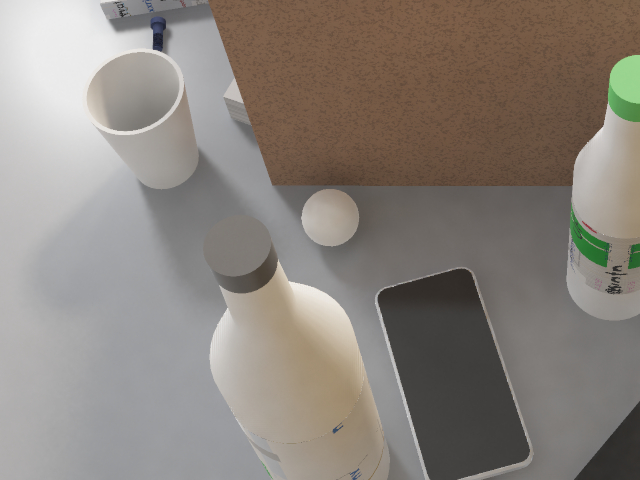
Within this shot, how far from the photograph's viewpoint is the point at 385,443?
774 mm

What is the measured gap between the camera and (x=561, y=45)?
2.401 feet

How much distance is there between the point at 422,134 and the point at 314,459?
252 millimetres

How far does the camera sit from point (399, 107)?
0.80 m

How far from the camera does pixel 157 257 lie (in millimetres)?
893

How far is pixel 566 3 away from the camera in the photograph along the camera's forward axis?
69.8 centimetres

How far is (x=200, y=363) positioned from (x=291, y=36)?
0.24 m

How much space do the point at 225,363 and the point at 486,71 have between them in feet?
0.86

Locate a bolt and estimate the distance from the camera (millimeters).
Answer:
[158, 32], 977 millimeters

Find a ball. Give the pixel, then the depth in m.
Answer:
(330,217), 0.845 m

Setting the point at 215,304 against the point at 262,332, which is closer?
the point at 262,332

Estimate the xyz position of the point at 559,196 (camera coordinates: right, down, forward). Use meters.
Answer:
(0.167, -0.030, 0.870)

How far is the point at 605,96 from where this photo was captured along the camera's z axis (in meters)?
0.77

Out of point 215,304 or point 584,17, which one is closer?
point 584,17

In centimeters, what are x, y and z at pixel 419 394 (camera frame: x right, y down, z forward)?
(6.4, 10.0, 80.7)

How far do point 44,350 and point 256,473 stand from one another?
18.0cm

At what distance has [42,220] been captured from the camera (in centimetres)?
92.2

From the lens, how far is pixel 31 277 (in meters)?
0.90

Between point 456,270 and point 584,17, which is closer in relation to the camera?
point 584,17
